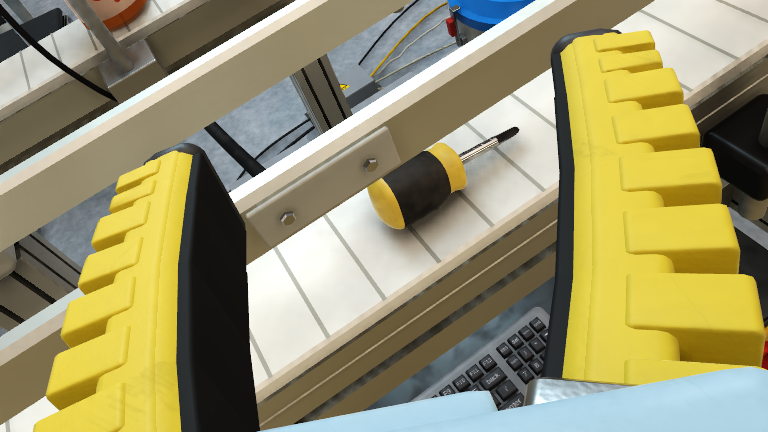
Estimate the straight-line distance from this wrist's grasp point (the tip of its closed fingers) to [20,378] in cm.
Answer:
15.7

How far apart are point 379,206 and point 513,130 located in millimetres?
91

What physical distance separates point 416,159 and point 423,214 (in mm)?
29

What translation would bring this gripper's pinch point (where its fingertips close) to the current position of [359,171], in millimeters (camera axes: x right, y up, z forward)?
(-9, 2, 83)

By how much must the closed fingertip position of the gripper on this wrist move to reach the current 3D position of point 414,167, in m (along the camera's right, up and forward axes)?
(0.016, 0.010, 0.172)

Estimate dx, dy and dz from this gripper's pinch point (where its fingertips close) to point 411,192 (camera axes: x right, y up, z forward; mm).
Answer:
(14, -3, 167)

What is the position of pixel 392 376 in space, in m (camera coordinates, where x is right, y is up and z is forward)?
(0.005, -0.095, 0.353)

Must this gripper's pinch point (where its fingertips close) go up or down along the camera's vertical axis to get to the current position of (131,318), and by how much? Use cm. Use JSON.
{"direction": "down", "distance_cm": 3.1}

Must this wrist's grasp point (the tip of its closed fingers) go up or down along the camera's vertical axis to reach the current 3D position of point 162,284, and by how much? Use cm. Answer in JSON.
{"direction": "down", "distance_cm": 2.6}

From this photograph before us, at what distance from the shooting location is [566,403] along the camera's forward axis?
0.164ft

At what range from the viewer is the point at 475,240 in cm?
31.4

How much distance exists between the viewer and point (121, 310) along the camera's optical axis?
9.6 cm

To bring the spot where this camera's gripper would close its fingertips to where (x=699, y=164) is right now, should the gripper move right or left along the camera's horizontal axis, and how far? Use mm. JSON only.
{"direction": "right", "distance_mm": 43}

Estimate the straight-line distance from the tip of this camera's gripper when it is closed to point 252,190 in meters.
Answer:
0.084

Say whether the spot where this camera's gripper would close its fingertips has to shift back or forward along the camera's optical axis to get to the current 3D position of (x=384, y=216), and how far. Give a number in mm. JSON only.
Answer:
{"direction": "forward", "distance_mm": 177}

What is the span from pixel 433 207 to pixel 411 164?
0.026m

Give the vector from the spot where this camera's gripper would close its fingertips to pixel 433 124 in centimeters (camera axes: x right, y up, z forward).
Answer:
(1.9, 2.0, 9.1)

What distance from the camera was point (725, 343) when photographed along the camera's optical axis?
0.063 meters

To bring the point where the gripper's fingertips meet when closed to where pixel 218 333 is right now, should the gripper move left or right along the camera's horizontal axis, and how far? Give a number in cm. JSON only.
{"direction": "left", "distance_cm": 2.8}

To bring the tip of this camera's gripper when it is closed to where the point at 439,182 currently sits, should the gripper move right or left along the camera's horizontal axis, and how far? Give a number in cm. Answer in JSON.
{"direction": "right", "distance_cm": 2.9}
